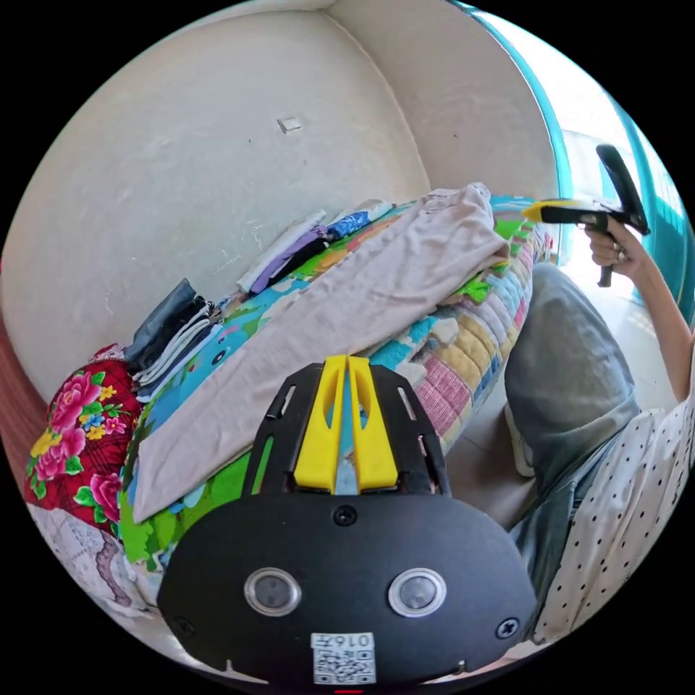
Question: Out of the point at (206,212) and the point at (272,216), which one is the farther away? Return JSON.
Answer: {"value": "point at (272,216)"}

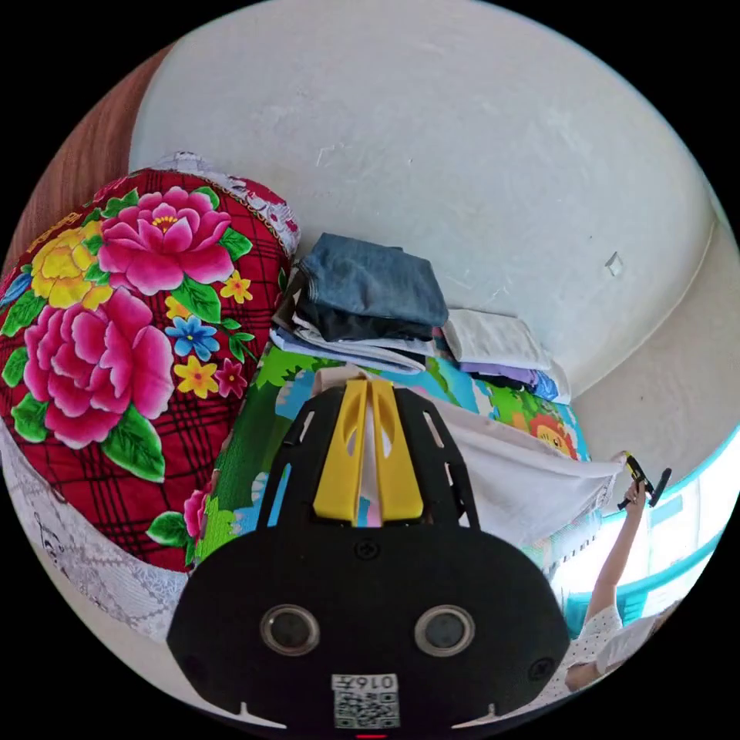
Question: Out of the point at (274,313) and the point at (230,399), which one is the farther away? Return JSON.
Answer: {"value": "point at (274,313)"}

